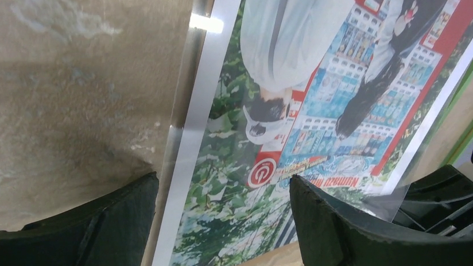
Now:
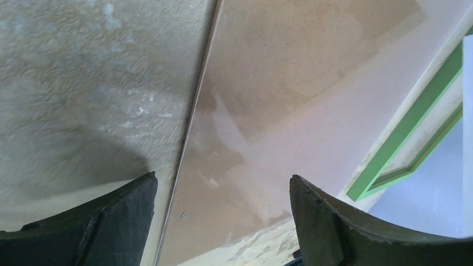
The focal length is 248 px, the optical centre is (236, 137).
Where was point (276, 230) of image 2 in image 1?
[292, 254]
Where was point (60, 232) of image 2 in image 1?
on the gripper
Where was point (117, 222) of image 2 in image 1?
on the gripper
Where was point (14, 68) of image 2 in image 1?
[37, 143]
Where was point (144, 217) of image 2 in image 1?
on the gripper
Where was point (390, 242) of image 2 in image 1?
on the gripper
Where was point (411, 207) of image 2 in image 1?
hidden
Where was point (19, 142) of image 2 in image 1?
[43, 200]
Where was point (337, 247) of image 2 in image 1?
on the gripper
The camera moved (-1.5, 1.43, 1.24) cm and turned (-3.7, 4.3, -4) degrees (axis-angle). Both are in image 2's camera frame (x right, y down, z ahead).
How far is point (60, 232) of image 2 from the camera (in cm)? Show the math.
Same point in image 1: it moves with the camera, so can't triangulate
Depth ~ 6.6 cm
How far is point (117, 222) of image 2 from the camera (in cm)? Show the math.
Same point in image 1: it moves with the camera, so can't triangulate
Depth ~ 9.7 cm
